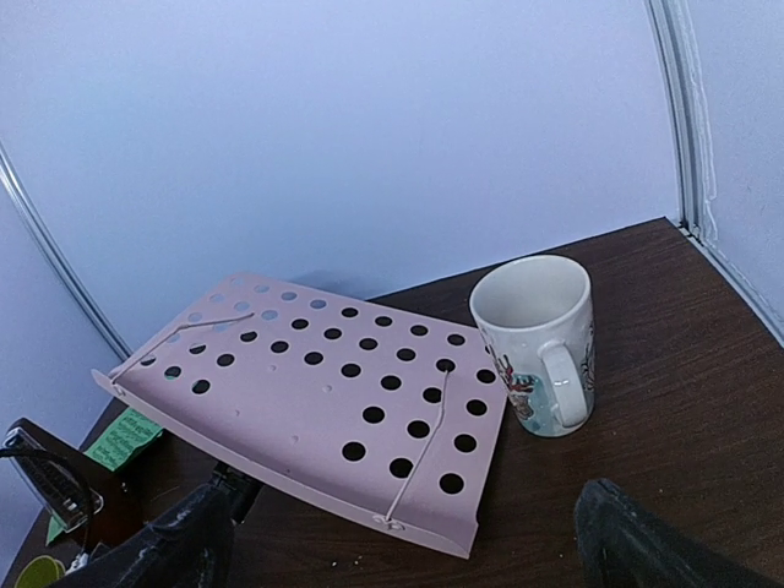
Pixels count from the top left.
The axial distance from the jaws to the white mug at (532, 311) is 9.7 in.
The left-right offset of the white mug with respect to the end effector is 4.5 in to the right.
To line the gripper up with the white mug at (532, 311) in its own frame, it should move 4.5 in to the right and 2.6 in down.
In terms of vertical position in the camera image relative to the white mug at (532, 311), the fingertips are further down.
